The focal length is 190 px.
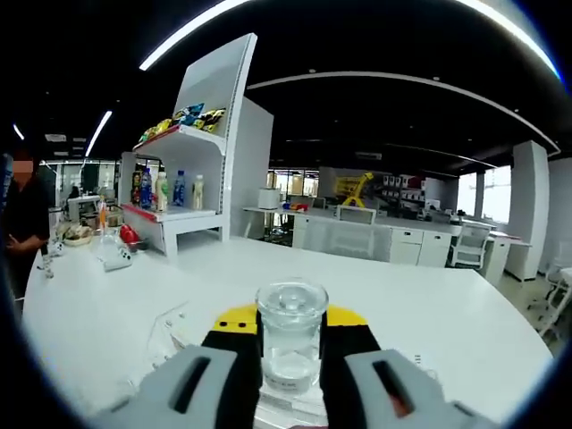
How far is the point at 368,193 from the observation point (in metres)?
4.914

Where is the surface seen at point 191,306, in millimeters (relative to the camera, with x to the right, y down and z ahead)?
(-252, 225, 378)

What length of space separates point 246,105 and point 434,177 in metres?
4.948

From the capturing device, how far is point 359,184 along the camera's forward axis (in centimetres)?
228.1

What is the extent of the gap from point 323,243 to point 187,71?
5.588 feet

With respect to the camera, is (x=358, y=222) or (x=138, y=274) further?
(x=358, y=222)

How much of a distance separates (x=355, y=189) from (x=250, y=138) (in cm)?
186.1

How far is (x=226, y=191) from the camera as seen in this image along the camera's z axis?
3.037ft

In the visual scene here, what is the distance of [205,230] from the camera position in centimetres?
112.9

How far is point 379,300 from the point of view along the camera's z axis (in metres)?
0.470

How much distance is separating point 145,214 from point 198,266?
353mm

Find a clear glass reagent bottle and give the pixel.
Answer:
(290, 344)

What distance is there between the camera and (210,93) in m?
0.909

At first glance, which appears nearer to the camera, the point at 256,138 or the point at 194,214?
the point at 194,214

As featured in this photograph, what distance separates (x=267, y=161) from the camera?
341.2 centimetres

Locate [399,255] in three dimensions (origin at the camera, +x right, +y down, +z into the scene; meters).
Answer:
(1.208, 0.459, 1.888)

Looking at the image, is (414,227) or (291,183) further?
(291,183)

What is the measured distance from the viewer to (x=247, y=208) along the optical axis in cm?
268.0
